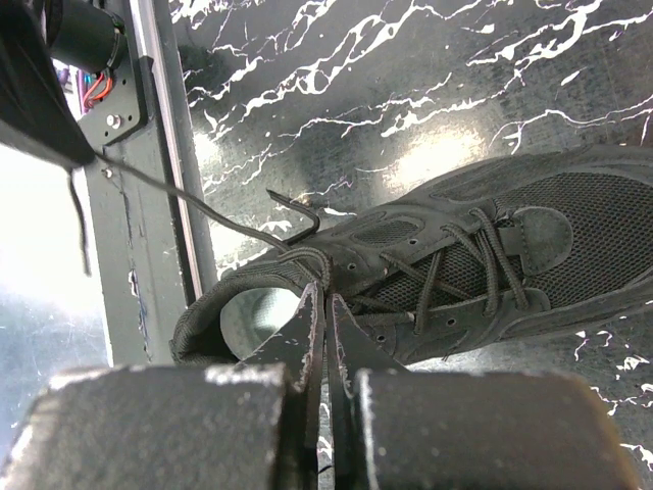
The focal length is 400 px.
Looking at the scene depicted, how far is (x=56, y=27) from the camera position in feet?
1.177

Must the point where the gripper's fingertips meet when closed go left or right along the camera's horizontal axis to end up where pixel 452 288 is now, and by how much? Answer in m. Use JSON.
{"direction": "right", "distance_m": 0.054}

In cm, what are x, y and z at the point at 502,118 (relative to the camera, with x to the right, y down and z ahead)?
(10.6, -8.0, 24.4)

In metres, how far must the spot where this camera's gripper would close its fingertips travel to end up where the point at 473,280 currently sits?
0.070

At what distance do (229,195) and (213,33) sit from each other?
0.151m

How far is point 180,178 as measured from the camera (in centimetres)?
38.2

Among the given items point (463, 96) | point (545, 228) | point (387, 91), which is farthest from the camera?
point (387, 91)

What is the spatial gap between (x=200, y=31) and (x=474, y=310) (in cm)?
35.3

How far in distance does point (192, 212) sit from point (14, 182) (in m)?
0.331

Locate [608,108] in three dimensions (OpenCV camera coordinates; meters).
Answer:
(0.154, -0.078, 0.218)

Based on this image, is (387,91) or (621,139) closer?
(621,139)

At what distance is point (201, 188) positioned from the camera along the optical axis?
36.6cm

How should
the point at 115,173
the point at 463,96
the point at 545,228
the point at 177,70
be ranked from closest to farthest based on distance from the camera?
the point at 545,228
the point at 463,96
the point at 177,70
the point at 115,173

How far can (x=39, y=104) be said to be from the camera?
0.200 m

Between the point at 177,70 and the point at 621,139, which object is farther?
the point at 177,70

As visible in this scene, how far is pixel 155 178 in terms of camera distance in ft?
1.287

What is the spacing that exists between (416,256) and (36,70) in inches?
8.35

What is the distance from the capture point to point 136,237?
0.401 m

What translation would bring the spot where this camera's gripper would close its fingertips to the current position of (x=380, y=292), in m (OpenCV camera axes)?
(0.024, 0.000, 0.028)

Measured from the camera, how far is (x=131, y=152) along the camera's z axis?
0.410 metres

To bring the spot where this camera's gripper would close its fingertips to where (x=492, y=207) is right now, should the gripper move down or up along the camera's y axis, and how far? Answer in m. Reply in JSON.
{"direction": "up", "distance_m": 0.038}

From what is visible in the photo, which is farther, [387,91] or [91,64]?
[91,64]

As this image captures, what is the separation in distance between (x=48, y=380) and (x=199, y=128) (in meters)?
0.369

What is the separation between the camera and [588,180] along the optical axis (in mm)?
174

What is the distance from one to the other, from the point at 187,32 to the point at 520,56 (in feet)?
0.984

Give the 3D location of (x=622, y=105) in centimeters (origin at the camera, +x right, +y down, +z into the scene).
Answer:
(16.0, -7.8, 21.5)

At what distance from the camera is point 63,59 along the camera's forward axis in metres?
0.389
